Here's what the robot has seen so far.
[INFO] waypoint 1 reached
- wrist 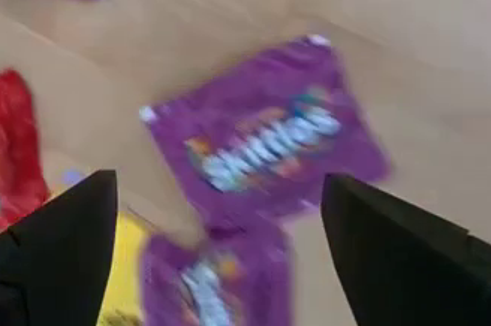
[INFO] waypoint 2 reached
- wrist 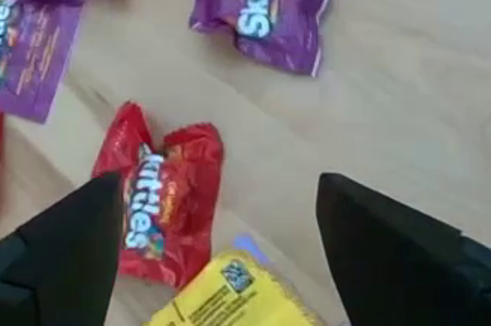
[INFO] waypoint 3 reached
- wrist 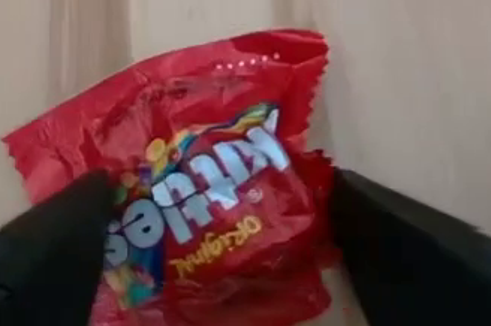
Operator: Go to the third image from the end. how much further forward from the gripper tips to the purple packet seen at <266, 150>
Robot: 8.3cm
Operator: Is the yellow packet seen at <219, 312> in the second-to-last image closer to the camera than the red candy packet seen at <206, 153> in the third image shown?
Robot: no
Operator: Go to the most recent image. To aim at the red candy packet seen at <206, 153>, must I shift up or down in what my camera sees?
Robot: up
